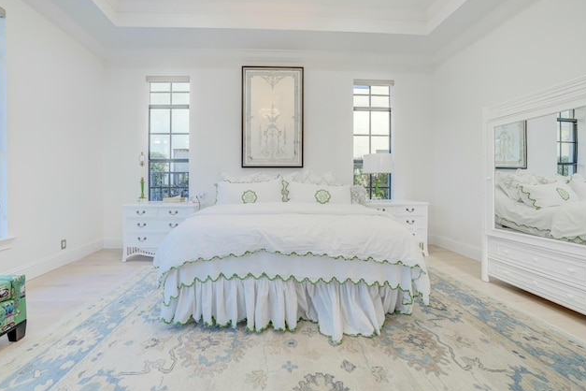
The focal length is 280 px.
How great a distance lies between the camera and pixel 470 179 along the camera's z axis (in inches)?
146

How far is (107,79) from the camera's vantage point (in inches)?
160

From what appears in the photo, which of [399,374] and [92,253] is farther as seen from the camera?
[92,253]

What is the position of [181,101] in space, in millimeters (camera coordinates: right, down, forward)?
(-1674, -1411, 4202)

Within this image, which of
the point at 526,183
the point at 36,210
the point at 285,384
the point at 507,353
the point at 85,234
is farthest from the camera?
the point at 85,234

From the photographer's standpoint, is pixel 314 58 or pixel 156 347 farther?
pixel 314 58

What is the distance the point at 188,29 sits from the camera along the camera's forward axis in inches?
134

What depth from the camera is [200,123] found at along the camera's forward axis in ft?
13.5

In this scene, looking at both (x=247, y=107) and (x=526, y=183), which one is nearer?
(x=526, y=183)

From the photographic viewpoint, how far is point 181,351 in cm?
159

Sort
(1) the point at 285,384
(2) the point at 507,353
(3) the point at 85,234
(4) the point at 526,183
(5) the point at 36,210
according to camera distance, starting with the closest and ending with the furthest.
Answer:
(1) the point at 285,384, (2) the point at 507,353, (4) the point at 526,183, (5) the point at 36,210, (3) the point at 85,234

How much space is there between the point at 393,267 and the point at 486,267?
161 centimetres

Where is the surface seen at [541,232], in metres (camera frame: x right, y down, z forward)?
(1.97, 0.29, 2.24)

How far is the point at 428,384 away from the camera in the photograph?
133 cm

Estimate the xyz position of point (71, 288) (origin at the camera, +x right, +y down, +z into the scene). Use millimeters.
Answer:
(-2020, 847, 2537)

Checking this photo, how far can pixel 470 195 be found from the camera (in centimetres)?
371

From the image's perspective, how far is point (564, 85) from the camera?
206 cm

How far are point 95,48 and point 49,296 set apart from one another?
3.21 meters

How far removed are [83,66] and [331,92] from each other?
3363mm

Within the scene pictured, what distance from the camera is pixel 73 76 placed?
3466mm

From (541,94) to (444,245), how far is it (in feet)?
8.14

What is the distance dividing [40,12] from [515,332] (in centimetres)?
510

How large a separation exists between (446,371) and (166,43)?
4.48 m
